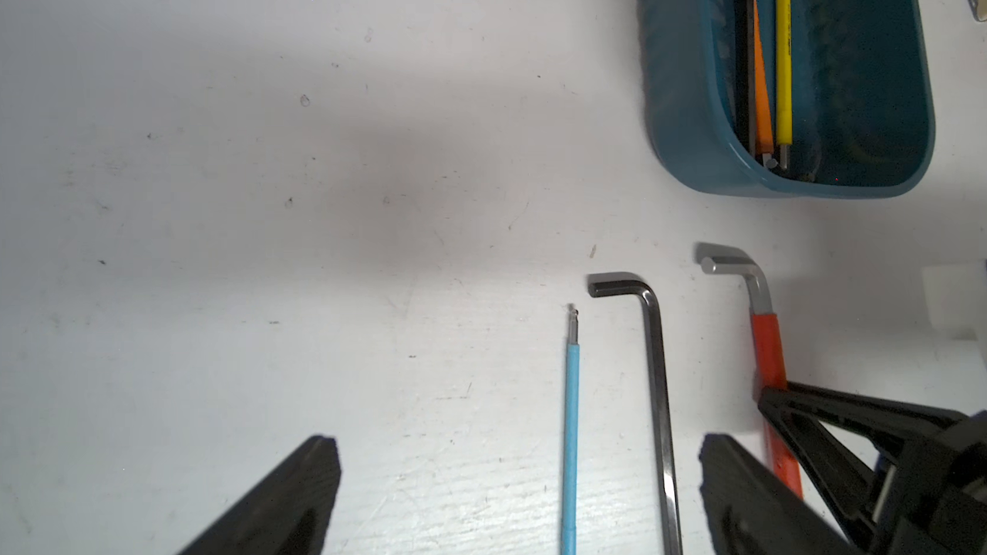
In the direction the gripper is pointing, how far off is the teal storage box located at (862,88)?

Roughly 21cm

Sideways distance, fingertips to the teal storage box located at (862,88)?

Right 22cm

